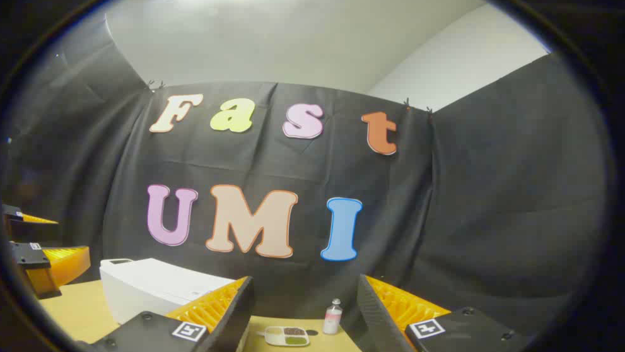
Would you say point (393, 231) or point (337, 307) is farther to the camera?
point (393, 231)

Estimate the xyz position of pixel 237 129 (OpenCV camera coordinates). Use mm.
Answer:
(-361, -262, 917)

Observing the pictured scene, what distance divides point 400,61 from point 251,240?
7.929ft

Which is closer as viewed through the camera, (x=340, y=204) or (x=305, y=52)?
(x=340, y=204)

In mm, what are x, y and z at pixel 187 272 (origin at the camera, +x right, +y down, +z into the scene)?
(-459, 388, 558)

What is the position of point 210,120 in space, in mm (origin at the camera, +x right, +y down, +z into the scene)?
(-516, -336, 911)

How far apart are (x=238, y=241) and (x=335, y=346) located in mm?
628

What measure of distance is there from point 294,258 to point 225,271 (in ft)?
1.01

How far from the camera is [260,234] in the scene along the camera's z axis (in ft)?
2.59

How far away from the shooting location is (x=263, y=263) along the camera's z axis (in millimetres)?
749

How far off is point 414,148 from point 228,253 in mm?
1068

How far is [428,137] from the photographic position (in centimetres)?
100.5

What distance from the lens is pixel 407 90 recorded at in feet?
5.00

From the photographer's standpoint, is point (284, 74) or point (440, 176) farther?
point (284, 74)

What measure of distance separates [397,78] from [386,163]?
4.734ft

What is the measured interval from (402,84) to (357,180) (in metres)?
1.45

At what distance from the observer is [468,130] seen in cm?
72.7

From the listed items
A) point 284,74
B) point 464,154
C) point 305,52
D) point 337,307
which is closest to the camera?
point 337,307

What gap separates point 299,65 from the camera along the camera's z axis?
2.05 m

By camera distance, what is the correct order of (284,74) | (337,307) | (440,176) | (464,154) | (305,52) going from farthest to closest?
(284,74), (305,52), (440,176), (464,154), (337,307)

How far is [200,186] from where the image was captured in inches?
31.56

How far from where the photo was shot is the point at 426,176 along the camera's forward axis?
0.93m

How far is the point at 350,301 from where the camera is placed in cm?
75.4
